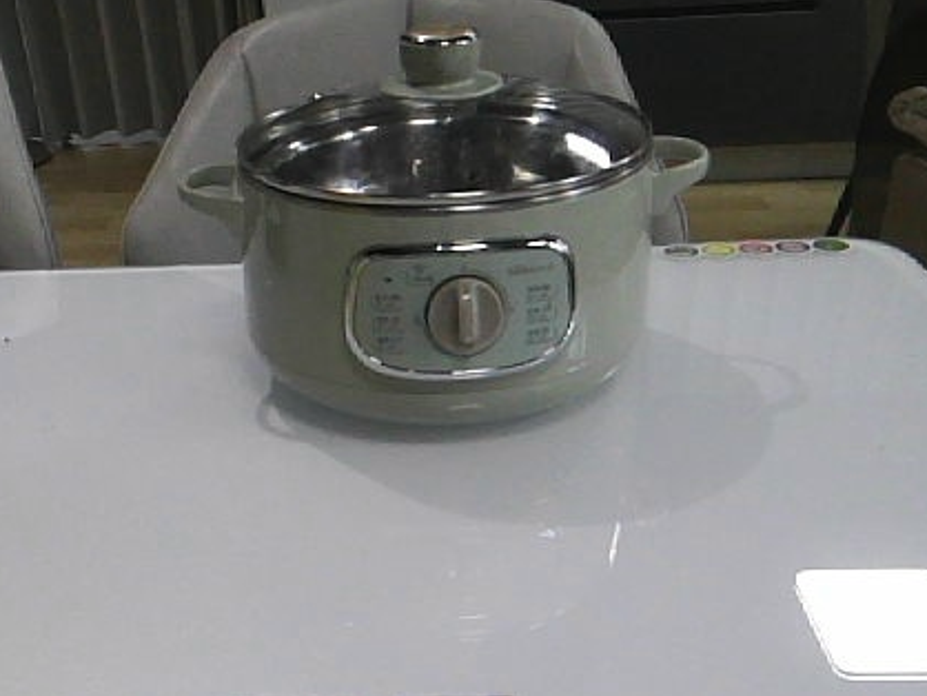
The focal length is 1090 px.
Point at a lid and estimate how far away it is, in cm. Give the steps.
Position in the image: (446, 105)
Endpoints: (267, 118), (644, 118)
Size in pixels = 644 - 267 = 377 px
Real size: about 22.3 cm
Depth = focal length * real size / size in pixels = 1090 * 22.3 / 377 = 64.5 cm
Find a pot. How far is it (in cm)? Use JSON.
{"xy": [446, 247], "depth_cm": 53.7}
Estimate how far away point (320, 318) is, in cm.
58.0
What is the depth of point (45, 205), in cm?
90.2
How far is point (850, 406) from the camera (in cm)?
62.7
